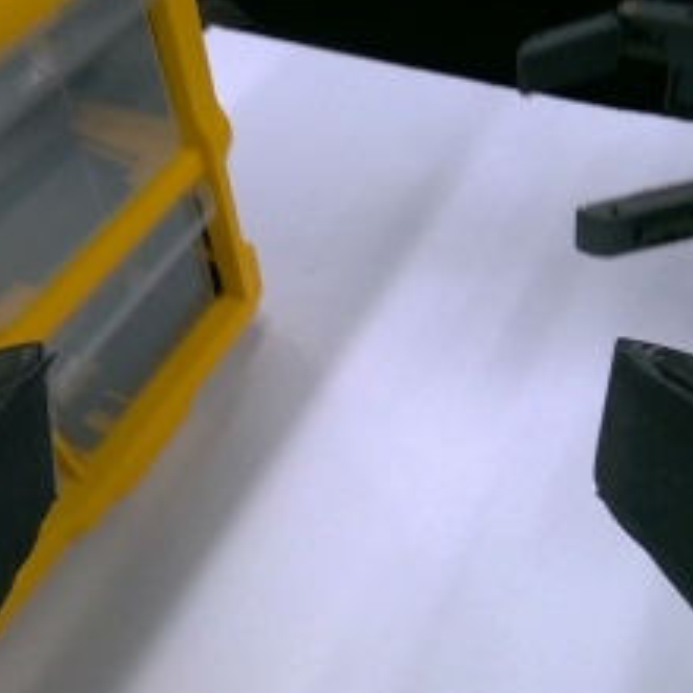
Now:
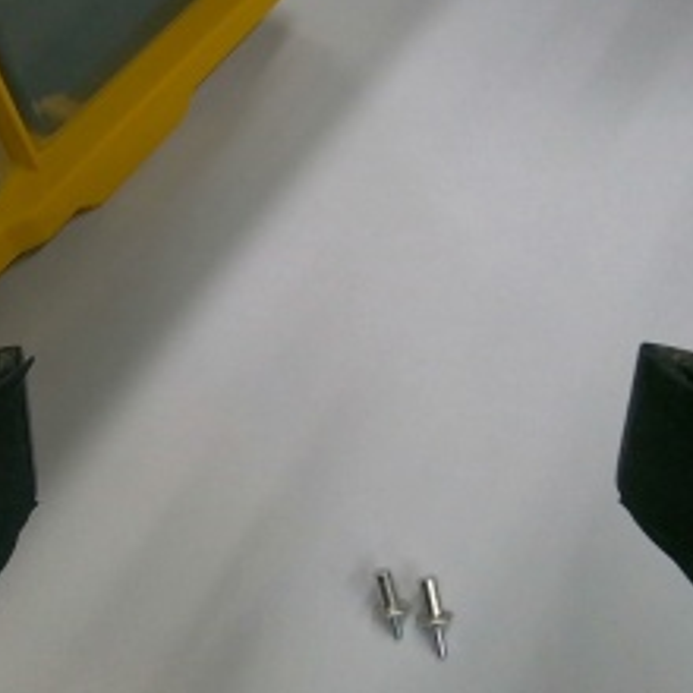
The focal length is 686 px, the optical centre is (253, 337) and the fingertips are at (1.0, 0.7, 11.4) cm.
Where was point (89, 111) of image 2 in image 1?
[120, 425]
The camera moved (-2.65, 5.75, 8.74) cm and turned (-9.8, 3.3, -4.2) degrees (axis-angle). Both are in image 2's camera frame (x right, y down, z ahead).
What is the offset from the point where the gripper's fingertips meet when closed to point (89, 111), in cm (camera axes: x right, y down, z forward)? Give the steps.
In image 1: (120, 425)
Lens distortion: small
Corrected for the turn = (120, 425) rotated by (9.8, -3.3, 4.2) degrees = (78, 296)
Disparity in y = 296 - 111 = 185 px
Pixels from centre = 296 - 337 = -41 px
Depth = (focal length * move down - pixels from centre * move ahead) / disparity = (686 * 5.75 - (-41) * 8.74) / 185 = (3944.5 - (-358.34)) / 185 = 4302.84 / 185 = 23.3 cm
Right of the camera = (x - centre x) * depth / focal length = (89 - 253) * 23.3 / 686 = -5.6 cm
Down from the camera = (y - centre y) * depth / focal length = (111 - 337) * 23.3 / 686 = -7.7 cm
From the fingertips = (right, down, depth) - fingertips = (-5.6, -7.7, 23.3) - (1.0, 0.7, 11.4) = (-6.6, -8.4, 11.9) cm
Between the fingers? no
